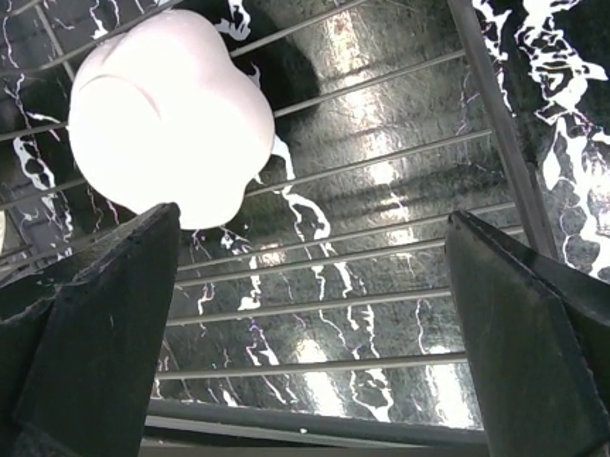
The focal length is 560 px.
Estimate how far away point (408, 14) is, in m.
0.221
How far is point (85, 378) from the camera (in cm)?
9.1
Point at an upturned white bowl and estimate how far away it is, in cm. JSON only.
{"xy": [170, 118], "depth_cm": 21.0}
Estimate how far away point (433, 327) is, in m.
0.272
